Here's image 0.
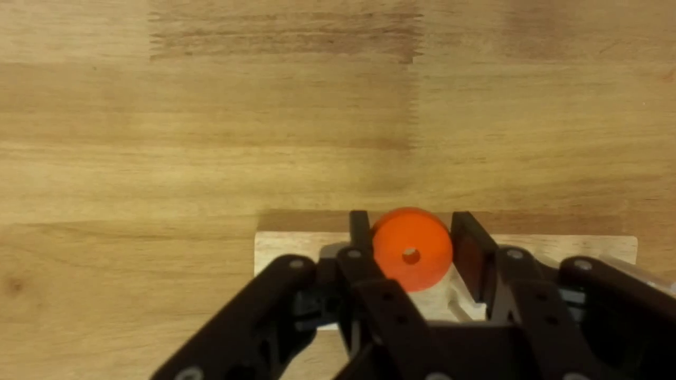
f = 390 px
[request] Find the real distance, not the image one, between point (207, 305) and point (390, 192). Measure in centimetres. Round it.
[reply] 12
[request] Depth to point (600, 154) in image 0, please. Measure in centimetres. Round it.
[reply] 22
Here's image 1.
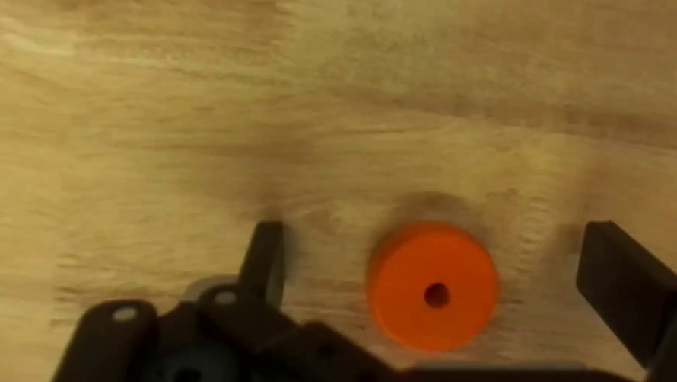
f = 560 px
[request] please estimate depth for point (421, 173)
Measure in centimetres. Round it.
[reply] 16
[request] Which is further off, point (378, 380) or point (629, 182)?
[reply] point (629, 182)
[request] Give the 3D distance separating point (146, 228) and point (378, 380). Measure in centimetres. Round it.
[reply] 9
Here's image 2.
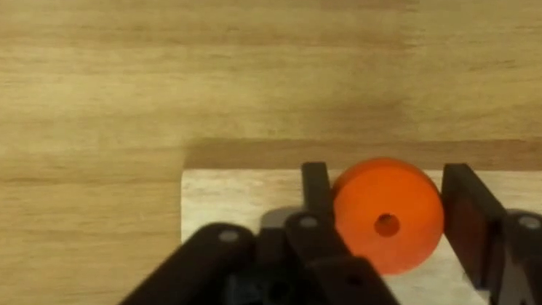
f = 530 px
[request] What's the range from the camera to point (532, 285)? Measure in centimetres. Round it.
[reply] 9
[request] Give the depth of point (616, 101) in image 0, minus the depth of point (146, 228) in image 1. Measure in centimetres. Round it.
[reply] 7
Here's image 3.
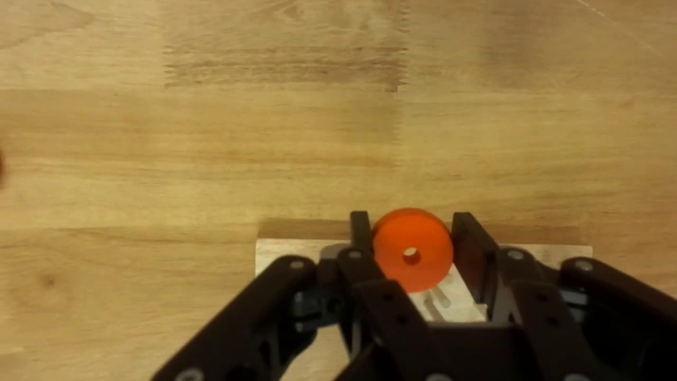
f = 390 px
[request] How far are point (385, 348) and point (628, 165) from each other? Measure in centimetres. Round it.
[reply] 26
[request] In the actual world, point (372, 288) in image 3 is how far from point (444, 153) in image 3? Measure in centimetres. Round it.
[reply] 16
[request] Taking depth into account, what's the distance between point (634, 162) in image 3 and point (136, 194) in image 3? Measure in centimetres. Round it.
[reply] 31
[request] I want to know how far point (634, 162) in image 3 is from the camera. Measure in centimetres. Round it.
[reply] 25
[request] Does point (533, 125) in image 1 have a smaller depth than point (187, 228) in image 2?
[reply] yes
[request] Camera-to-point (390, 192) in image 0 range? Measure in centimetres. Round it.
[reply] 21
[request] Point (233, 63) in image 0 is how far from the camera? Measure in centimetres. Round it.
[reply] 19
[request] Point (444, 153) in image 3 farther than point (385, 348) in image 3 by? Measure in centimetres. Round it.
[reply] 16
